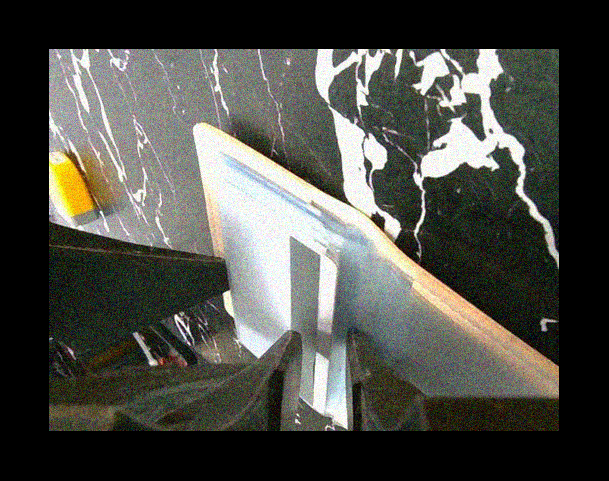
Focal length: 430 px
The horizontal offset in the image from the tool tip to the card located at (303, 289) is 0.006m left.
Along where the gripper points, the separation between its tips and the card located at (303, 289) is 0.011m.
